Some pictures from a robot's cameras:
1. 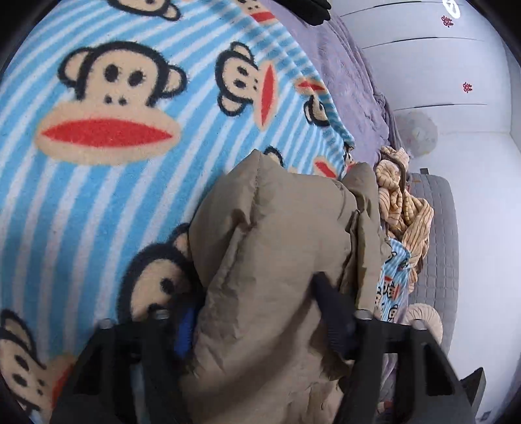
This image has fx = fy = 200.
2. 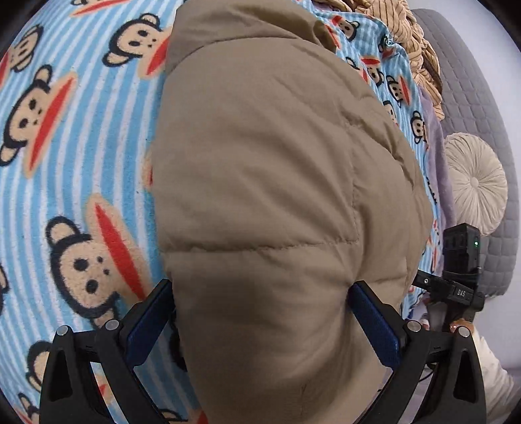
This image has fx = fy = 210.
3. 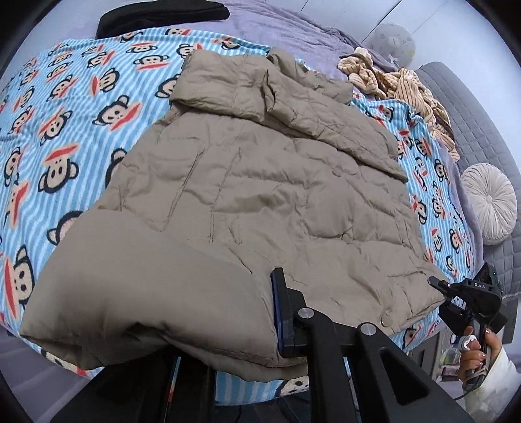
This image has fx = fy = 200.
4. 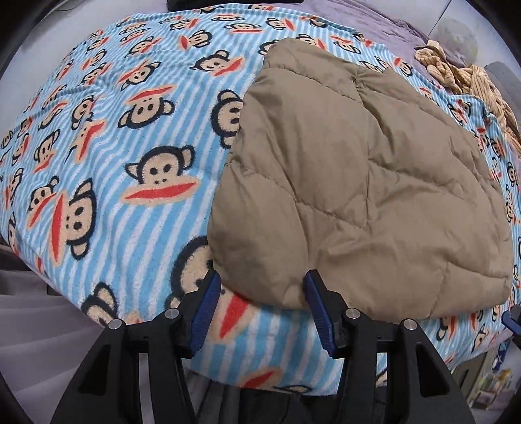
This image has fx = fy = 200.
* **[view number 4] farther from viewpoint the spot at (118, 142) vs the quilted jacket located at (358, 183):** The spot at (118, 142).
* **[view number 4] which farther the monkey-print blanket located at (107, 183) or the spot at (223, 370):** The monkey-print blanket located at (107, 183).
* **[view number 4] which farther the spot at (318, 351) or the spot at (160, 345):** The spot at (318, 351).
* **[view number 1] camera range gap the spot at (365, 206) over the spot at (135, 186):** 15.6 cm.
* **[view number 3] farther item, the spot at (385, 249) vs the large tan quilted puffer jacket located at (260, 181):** The spot at (385, 249).
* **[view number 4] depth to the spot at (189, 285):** 13.4 cm.
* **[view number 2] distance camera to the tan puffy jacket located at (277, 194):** 8.0 cm.
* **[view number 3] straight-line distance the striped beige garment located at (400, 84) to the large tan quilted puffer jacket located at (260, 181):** 76.7 cm.
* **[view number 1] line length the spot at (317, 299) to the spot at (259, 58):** 20.3 cm.
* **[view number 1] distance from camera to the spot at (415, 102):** 132.4 cm.
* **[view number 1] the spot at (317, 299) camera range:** 9.5 cm.
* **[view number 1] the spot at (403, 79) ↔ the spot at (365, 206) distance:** 206.5 cm.
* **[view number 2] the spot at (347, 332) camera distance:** 9.9 cm.
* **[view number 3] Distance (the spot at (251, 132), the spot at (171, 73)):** 22.4 cm.
